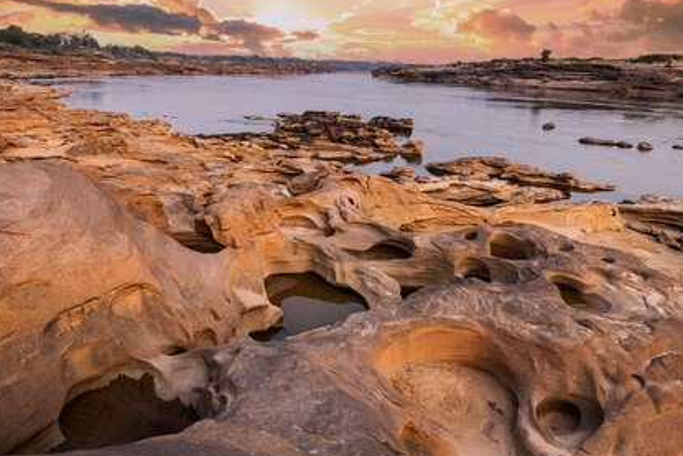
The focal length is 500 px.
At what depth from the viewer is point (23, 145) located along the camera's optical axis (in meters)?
23.0

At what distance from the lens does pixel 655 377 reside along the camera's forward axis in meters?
7.12

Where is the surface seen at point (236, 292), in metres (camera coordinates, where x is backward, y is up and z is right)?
(-11.63, -1.51, -2.46)

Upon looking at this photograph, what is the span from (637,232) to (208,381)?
57.6ft

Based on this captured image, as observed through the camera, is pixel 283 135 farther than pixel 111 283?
Yes

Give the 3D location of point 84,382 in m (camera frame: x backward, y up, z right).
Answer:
(-8.24, -2.57, -4.25)

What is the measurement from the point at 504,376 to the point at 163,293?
6.32m

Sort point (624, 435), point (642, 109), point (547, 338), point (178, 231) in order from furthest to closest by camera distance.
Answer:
point (642, 109)
point (178, 231)
point (547, 338)
point (624, 435)

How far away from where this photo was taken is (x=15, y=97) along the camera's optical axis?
133ft

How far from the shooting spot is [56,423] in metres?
7.37

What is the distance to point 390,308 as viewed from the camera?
29.3 ft

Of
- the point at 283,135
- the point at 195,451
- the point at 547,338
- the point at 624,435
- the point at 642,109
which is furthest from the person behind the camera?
the point at 642,109

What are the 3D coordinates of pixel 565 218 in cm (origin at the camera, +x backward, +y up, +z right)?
(-1804, 35, 818)

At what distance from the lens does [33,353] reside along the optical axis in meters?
6.99

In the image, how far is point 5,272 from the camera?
6.58 m

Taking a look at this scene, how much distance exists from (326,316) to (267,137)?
27.5 meters

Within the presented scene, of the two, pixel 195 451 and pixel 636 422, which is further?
pixel 636 422

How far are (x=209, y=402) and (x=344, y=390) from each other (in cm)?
213

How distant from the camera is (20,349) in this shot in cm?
681

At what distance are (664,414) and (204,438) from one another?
244 inches

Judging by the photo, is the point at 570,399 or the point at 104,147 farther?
the point at 104,147

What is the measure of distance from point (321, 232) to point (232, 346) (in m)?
8.46

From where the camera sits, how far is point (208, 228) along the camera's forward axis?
1330cm
